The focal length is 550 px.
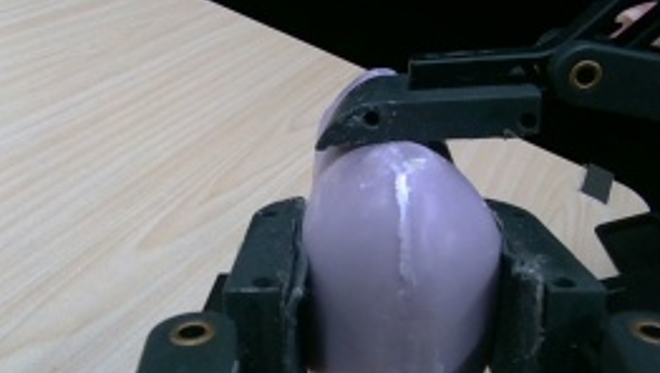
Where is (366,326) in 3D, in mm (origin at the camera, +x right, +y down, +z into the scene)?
(5, 20, 76)

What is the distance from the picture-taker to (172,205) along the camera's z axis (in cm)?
30.6

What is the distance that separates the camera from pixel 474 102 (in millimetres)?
98

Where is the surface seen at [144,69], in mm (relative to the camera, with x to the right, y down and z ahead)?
(-136, -86, 410)

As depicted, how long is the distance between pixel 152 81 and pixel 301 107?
0.108m

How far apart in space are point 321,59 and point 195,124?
15.4 cm

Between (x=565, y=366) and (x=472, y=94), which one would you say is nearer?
(x=565, y=366)

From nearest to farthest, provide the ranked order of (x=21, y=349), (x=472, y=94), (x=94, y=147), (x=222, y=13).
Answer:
1. (x=472, y=94)
2. (x=21, y=349)
3. (x=94, y=147)
4. (x=222, y=13)

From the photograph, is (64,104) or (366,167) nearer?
(366,167)

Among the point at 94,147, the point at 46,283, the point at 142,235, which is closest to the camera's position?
the point at 46,283

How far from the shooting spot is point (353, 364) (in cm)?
7.8

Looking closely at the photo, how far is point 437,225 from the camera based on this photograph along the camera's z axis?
0.247 ft

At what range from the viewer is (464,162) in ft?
1.332

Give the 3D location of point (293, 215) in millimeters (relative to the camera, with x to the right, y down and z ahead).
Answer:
(-6, 5, 99)

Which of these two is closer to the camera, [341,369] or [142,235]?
[341,369]

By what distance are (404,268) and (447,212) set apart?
1.1cm

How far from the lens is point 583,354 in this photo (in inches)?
2.80

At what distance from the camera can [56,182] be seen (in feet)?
0.990

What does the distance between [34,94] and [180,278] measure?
183 millimetres

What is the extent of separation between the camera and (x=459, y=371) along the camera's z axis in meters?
0.079

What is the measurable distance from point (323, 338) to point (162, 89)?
0.347 meters

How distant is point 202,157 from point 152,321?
0.410 ft

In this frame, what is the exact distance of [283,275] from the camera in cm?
7.7
